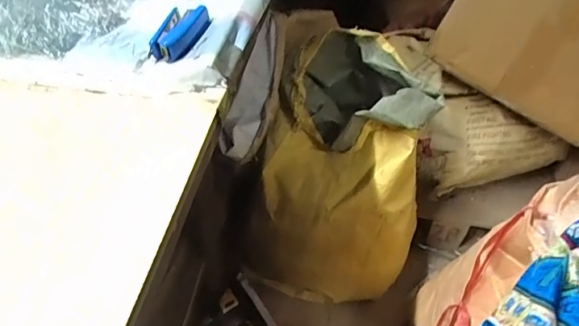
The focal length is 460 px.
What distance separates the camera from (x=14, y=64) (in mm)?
469

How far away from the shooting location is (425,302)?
86.4 centimetres

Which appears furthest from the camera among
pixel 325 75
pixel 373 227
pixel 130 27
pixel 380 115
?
pixel 325 75

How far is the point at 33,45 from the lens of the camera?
480 mm

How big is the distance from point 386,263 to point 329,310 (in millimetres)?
168

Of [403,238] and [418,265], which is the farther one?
[418,265]

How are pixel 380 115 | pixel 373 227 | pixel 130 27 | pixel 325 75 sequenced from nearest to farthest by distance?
pixel 130 27 < pixel 380 115 < pixel 373 227 < pixel 325 75

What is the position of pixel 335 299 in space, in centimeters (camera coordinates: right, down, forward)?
(10.2, 30.2, 102.2)

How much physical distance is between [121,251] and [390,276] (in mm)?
702

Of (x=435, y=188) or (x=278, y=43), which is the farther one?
(x=435, y=188)

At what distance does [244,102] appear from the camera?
0.846m

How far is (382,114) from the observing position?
2.677 feet

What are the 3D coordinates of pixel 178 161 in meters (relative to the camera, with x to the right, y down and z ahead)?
(-0.104, -0.001, 0.435)

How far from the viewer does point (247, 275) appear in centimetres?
103.9

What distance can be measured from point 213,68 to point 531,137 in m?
0.837

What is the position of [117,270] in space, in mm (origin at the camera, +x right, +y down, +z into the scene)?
(-165, 103, 444)

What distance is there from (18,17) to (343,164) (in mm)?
603

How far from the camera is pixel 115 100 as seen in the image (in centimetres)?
44.0

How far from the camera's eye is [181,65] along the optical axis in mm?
465

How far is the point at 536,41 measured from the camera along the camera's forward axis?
0.921 m

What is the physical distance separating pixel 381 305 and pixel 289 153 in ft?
1.392

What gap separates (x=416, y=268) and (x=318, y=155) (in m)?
0.404
